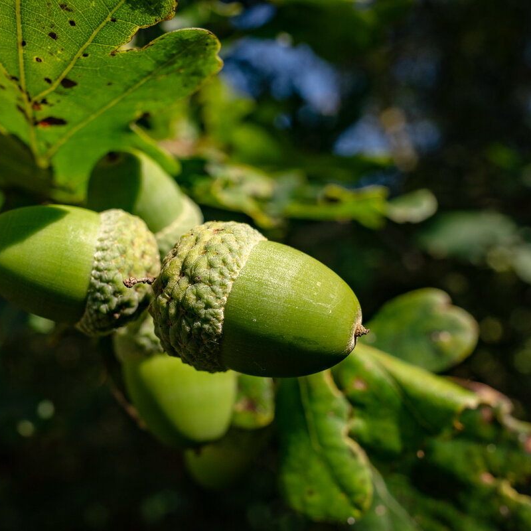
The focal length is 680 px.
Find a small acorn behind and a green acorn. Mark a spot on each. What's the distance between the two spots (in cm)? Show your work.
Small acorn behind: at (70, 263), depth ≈ 9.2 cm
Green acorn: at (251, 306), depth ≈ 8.5 cm
Offset in the image plane ≈ 2.4 cm
Depth offset = 9.2 - 8.5 = 0.7 cm
Total distance = sqrt(offset in the image plane^2 + depth offset^2) = sqrt(2.4^2 + 0.7^2) = 2.5 cm
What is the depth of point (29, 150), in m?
0.115
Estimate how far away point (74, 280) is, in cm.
9.2
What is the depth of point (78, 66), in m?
0.098
